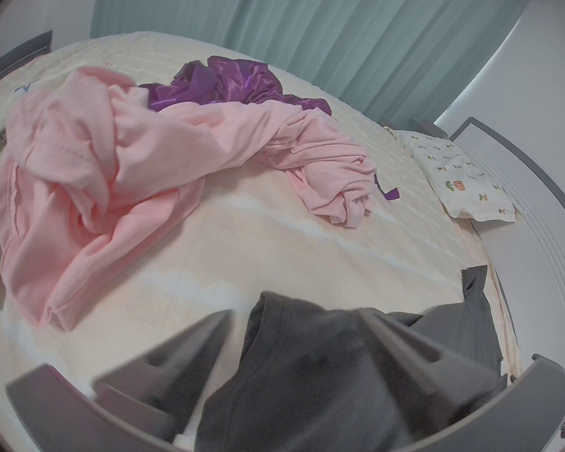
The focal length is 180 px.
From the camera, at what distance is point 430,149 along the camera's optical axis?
0.66m

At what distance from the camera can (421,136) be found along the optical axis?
0.75 metres

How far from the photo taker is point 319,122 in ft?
0.57

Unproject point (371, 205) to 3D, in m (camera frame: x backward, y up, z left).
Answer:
(-0.214, 0.026, -0.115)

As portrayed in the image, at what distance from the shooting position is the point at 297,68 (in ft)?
3.01

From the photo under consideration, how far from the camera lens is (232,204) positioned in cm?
14.6

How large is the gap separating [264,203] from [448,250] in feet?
1.37

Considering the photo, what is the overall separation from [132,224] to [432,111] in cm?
174.8

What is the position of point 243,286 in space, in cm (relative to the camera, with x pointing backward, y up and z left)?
(-11.3, -4.0, 2.6)

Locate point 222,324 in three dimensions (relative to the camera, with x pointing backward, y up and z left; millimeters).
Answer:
(-86, -52, 32)

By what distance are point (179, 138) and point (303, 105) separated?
217 millimetres

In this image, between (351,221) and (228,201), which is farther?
(351,221)

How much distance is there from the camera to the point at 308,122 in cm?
17.2

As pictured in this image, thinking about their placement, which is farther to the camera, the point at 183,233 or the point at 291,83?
the point at 291,83

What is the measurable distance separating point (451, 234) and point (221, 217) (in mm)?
565

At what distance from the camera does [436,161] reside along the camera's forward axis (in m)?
0.58

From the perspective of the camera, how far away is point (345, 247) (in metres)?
0.17

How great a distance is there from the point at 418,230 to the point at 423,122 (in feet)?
4.57

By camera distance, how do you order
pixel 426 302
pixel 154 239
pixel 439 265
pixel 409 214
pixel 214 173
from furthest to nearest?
pixel 409 214 → pixel 439 265 → pixel 426 302 → pixel 214 173 → pixel 154 239

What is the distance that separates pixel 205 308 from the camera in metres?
0.10

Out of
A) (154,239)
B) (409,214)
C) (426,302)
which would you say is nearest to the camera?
(154,239)

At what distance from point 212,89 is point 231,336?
0.730ft
